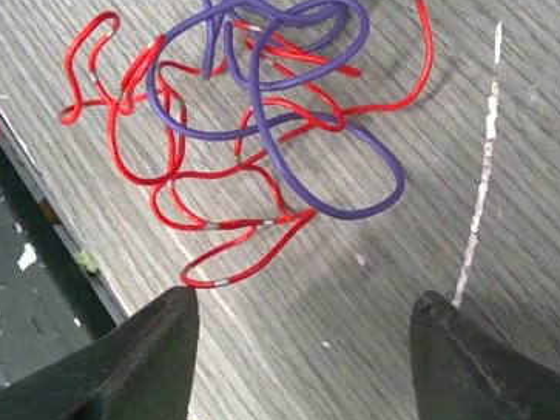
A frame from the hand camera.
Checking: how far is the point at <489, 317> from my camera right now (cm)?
14.3 cm
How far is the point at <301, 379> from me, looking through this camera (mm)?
167 mm
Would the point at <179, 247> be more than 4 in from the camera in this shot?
yes
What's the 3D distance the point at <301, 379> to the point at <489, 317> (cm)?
5.1 cm
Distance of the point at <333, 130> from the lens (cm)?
16.1 cm
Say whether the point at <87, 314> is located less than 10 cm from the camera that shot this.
no
